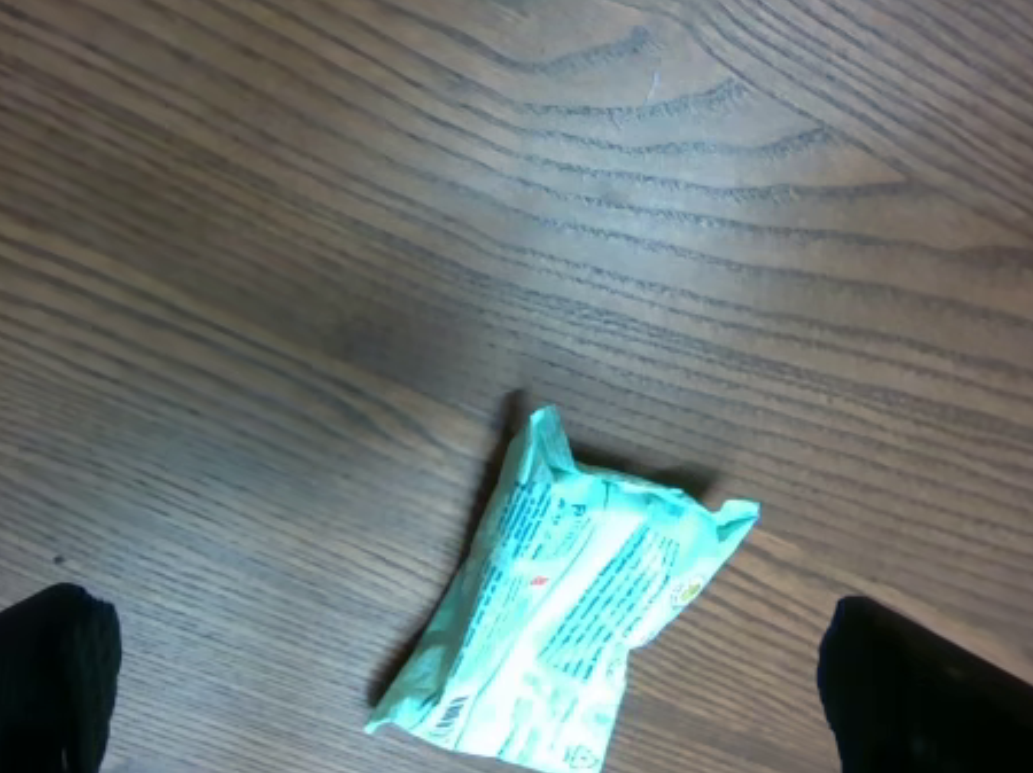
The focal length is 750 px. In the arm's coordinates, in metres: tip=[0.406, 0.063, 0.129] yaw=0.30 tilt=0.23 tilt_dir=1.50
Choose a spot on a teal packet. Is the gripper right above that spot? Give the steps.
Teal packet: pixel (600, 549)
Where the gripper would land: (420, 370)
Error right in the picture ≈ 0.050 m
Error up in the picture ≈ -0.045 m
Picture right, in the arm's axes = (cos(yaw), sin(yaw)) = (cos(0.30), sin(0.30)) = (0.955, 0.296)
Picture up, in the arm's axes = (-sin(yaw), cos(yaw)) = (-0.296, 0.955)
Move = error right · picture right + error up · picture up = 0.050 · (0.955, 0.296) + (-0.045) · (-0.296, 0.955) = (0.061, -0.028) m
Target = tip + move = (0.406, 0.063) + (0.061, -0.028) = (0.467, 0.035) m
Distance to move = √(0.061² + (-0.028)²) = 0.067 m
Lined up (within 0.02 m)? 0.067 ≥ 0.02, so no
